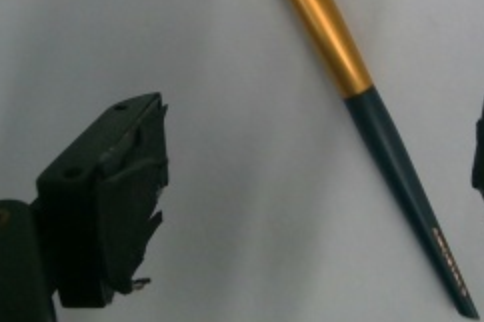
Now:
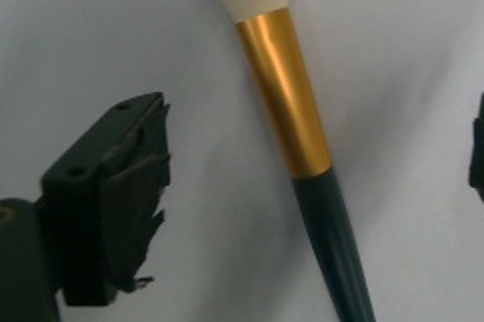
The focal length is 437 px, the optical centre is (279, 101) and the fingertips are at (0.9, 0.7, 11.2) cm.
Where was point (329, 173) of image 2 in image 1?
[371, 91]
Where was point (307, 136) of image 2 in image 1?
[349, 64]
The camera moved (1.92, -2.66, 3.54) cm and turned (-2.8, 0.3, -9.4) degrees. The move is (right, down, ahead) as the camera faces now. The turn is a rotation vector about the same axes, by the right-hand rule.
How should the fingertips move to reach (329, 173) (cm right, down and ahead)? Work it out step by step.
Same point in image 1: (371, 91)
Lens distortion: small
Corrected for the turn = (371, 91) rotated by (2.8, -0.3, 9.4) degrees = (371, 85)
Disparity in y = 85 - 173 = -88 px
Pixels from centre = 85 - 101 = -16 px
Depth = (focal length * move down - pixels from centre * move ahead) / disparity = (437 * (-2.66) - (-16) * 3.54) / (-88) = (-1162.42 - (-56.64)) / (-88) = -1105.78 / (-88) = 12.6 cm
Right of the camera = (x - centre x) * depth / focal length = (329 - 279) * 12.6 / 437 = 1.4 cm
Down from the camera = (y - centre y) * depth / focal length = (173 - 101) * 12.6 / 437 = 2.1 cm
From the fingertips = (right, down, depth) - fingertips = (1.4, 2.1, 12.6) - (0.9, 0.7, 11.2) = (0.5, 1.4, 1.4) cm
Between the fingers? maybe
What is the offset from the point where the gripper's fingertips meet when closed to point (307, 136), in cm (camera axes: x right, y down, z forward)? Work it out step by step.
Same point in image 1: (349, 64)
Lens distortion: small
Corrected for the turn = (349, 64) rotated by (2.8, -0.3, 9.4) degrees = (354, 54)
Disparity in y = 54 - 136 = -82 px
Pixels from centre = 54 - 101 = -47 px
Depth = (focal length * move down - pixels from centre * move ahead) / disparity = (437 * (-2.66) - (-47) * 3.54) / (-82) = (-1162.42 - (-166.38)) / (-82) = -996.04 / (-82) = 12.1 cm
Right of the camera = (x - centre x) * depth / focal length = (307 - 279) * 12.1 / 437 = 0.8 cm
Down from the camera = (y - centre y) * depth / focal length = (136 - 101) * 12.1 / 437 = 1.0 cm
From the fingertips = (right, down, depth) - fingertips = (0.8, 1.0, 12.1) - (0.9, 0.7, 11.2) = (-0.1, 0.3, 0.9) cm
Between the fingers? maybe
